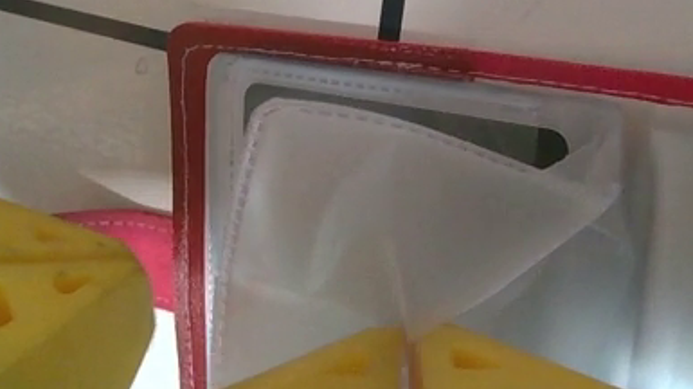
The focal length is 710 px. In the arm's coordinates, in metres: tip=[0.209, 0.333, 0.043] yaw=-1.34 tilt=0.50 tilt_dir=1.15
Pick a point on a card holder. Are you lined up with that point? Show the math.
Card holder: at (539, 67)
Going straight down, the gripper lands at: (470, 287)
Gap right in the picture ~ 0.009 m
Gap up in the picture ~ 0.036 m
Picture right, in the arm's axes = (cos(yaw), sin(yaw)) = (cos(-1.34), sin(-1.34)) = (0.229, -0.973)
Picture up, in the arm's axes = (-sin(yaw), cos(yaw)) = (0.973, 0.229)
Move = gap right * picture right + gap up * picture up = 0.009 * (0.229, -0.973) + 0.036 * (0.973, 0.229) = (0.037, -0.001) m
Goal = tip + move = (0.209, 0.333) + (0.037, -0.001) = (0.246, 0.332) m
Length of the move = sqrt(0.037**2 + (-0.001)**2) = 0.037 m
Lined up (within 0.02 m)? 0.037 >= 0.02, so no
